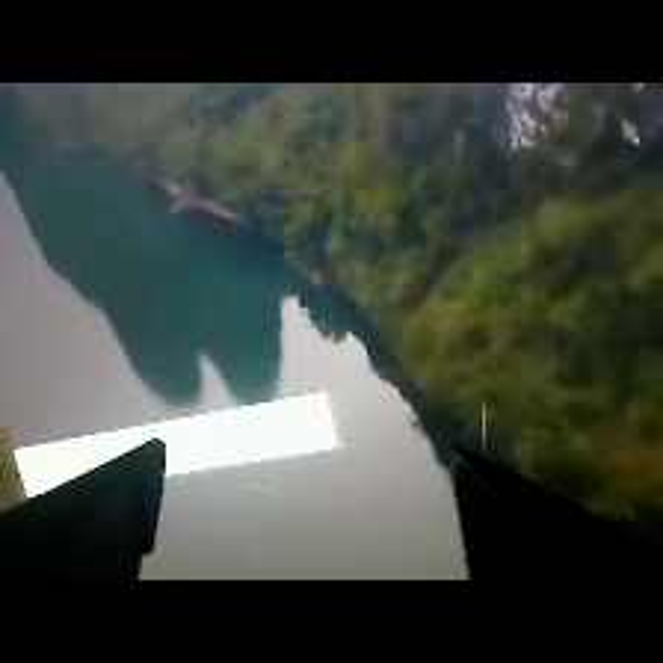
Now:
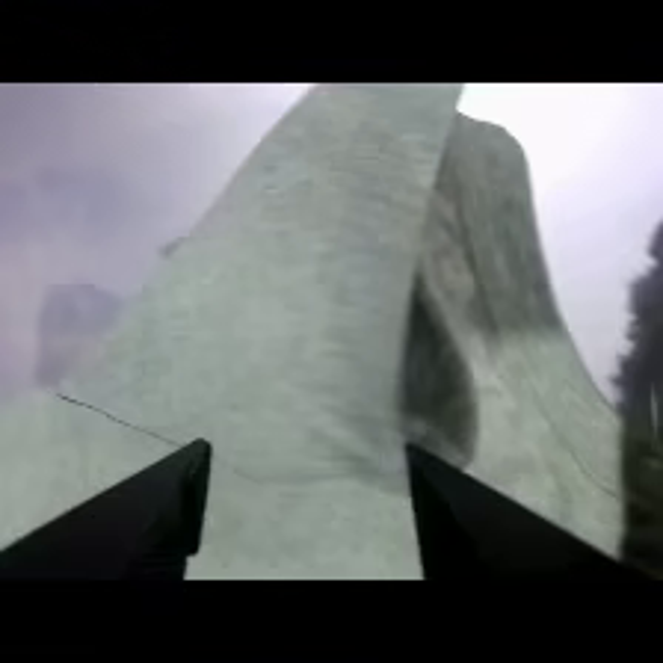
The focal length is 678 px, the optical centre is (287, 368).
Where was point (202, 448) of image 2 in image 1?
on the gripper
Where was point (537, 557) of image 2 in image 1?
on the gripper
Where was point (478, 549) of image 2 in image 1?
on the gripper
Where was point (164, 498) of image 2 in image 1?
on the gripper
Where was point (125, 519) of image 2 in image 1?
on the gripper
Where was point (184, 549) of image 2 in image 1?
on the gripper
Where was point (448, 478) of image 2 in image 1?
on the gripper
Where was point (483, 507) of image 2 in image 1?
on the gripper
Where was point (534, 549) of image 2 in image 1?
on the gripper
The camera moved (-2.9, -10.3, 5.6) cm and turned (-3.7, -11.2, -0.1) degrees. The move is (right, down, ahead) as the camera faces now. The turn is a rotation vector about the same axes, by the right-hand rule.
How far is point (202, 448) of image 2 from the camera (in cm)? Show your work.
Same point in image 1: it moves with the camera, so can't triangulate
Depth by eye ≈ 15.9 cm
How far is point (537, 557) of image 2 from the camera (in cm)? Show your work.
Same point in image 1: it moves with the camera, so can't triangulate
Depth by eye ≈ 10.4 cm
